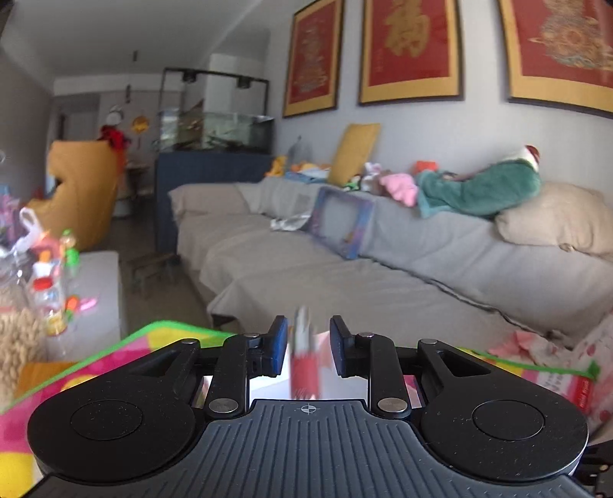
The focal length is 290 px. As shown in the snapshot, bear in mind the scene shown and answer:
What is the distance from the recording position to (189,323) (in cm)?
136.5

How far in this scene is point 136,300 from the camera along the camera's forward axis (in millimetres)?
1477

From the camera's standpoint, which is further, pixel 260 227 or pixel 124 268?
pixel 124 268

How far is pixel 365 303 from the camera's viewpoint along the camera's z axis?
804 millimetres

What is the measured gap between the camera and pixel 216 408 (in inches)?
2.28

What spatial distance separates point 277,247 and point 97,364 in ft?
3.24

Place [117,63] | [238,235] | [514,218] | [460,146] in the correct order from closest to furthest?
[514,218]
[460,146]
[238,235]
[117,63]

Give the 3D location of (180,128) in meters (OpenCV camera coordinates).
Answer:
(-1.030, -1.011, 2.016)

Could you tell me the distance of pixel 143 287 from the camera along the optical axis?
1612 millimetres

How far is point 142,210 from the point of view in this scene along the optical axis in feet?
11.40

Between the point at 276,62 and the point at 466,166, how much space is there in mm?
2138

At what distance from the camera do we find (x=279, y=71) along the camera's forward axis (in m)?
2.27

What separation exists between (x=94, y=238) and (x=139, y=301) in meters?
0.72

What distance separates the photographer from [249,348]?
9.4cm

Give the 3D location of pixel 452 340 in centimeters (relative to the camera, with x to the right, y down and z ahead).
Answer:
(35.5, 21.4, 61.2)

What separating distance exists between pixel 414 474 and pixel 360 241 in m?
1.25

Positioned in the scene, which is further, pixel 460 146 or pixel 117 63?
pixel 117 63
